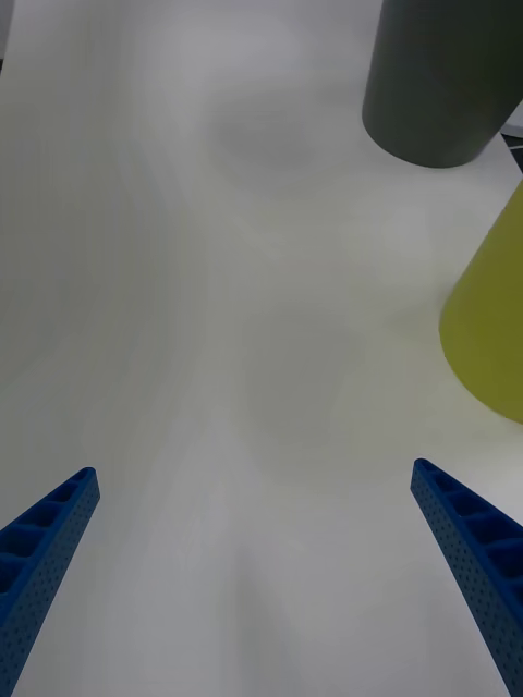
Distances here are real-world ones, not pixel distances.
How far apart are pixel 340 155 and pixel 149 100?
0.241 m

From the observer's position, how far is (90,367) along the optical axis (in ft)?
1.146

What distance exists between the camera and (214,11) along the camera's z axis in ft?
2.068

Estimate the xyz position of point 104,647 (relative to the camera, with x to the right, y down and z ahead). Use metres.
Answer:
(-0.096, 0.187, 0.267)

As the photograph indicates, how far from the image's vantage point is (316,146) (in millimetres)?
515

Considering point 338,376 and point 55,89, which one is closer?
point 338,376

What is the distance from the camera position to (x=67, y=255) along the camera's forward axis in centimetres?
39.5

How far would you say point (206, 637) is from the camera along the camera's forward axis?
276 millimetres

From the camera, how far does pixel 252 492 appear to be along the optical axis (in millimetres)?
321

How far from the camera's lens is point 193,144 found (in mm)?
491

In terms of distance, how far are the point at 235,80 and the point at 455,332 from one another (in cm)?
43.8

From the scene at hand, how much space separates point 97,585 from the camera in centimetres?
28.1

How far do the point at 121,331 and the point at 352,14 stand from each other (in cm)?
65.2

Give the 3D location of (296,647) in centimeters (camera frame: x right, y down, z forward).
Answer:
(2.6, 19.6, 28.1)

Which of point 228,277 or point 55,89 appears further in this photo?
point 55,89

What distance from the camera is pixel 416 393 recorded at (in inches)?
14.91

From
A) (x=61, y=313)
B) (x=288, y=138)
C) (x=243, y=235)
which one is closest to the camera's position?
(x=61, y=313)

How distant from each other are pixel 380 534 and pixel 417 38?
0.448m

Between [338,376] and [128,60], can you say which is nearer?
[338,376]

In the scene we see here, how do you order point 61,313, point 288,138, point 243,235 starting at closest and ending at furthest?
point 61,313 → point 243,235 → point 288,138

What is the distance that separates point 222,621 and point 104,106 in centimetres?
54.1

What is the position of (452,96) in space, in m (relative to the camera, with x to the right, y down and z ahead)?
(0.203, -0.266, 0.439)

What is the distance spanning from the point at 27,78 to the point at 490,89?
0.516 m
